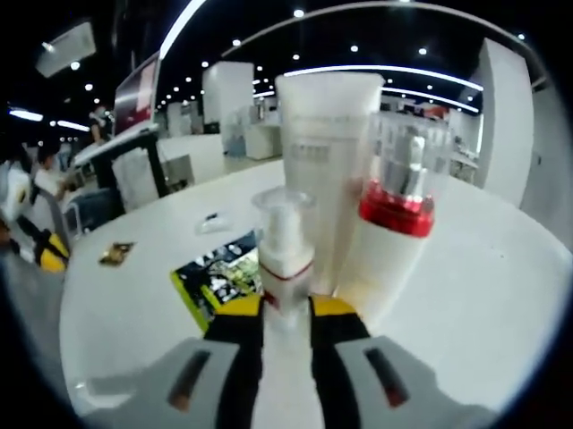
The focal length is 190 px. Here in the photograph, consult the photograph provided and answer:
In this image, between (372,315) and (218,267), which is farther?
(218,267)

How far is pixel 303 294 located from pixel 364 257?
0.049 meters

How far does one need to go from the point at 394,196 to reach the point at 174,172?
2210 mm

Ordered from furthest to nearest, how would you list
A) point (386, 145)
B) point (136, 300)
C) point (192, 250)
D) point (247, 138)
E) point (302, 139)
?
point (247, 138) > point (192, 250) > point (136, 300) > point (302, 139) > point (386, 145)

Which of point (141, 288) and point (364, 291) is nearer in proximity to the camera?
point (364, 291)

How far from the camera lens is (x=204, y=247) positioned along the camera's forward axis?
24.3cm

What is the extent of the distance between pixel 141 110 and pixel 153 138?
0.167 metres

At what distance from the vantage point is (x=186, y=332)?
0.130 m

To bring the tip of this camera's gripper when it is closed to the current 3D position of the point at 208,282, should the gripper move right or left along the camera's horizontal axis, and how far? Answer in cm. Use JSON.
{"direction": "left", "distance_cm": 9.9}

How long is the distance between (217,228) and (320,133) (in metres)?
0.242

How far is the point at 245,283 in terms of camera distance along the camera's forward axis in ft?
0.606

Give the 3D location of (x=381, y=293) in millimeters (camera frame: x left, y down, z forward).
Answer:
(-50, 42, 83)

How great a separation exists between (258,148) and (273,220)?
370.8 centimetres

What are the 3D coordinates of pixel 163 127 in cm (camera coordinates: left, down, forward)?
(342.7, -239.5, 396.5)

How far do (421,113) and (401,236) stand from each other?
16.617 feet

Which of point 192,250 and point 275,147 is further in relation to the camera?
point 275,147

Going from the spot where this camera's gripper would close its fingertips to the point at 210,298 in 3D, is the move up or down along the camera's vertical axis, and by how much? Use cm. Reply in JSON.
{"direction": "down", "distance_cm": 3.2}

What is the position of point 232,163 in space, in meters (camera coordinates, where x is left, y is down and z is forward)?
(1.096, -1.013, 3.557)

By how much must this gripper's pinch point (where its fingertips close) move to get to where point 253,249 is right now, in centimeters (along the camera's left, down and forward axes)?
(5.4, -0.9, 10.6)

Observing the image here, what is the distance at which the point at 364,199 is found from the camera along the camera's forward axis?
8.1cm

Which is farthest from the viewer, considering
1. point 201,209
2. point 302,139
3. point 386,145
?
point 201,209

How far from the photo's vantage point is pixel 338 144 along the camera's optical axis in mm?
87

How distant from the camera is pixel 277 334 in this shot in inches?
5.39

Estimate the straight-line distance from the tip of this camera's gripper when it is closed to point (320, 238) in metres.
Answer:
0.046

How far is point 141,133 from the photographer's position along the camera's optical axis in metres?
0.333

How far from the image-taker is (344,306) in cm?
9.4

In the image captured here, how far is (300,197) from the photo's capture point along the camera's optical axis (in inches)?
3.85
